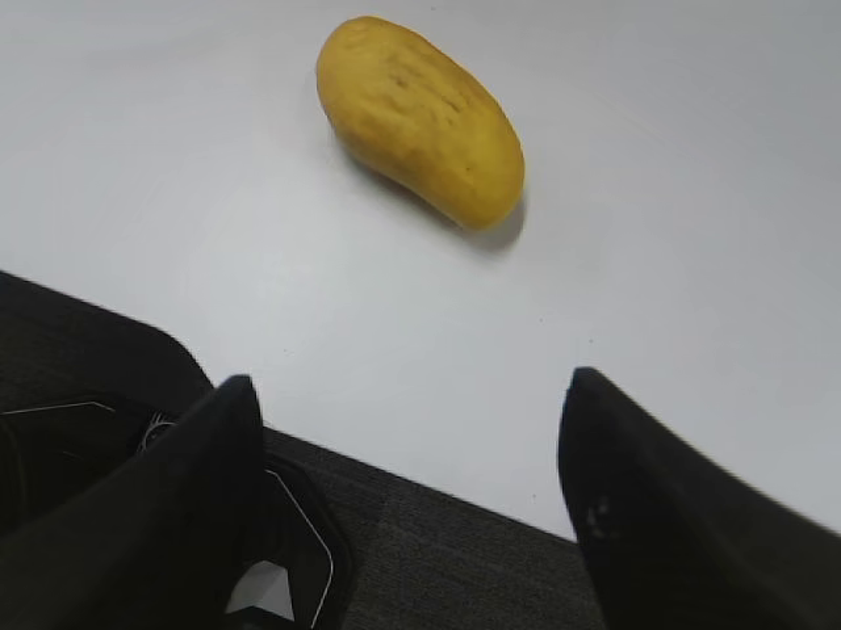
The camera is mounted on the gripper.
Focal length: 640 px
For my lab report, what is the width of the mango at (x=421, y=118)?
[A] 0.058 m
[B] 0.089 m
[A]
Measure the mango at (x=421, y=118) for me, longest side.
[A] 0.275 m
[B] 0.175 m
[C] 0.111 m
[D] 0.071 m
[C]
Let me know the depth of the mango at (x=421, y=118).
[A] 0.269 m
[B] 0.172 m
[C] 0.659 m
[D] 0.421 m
[A]
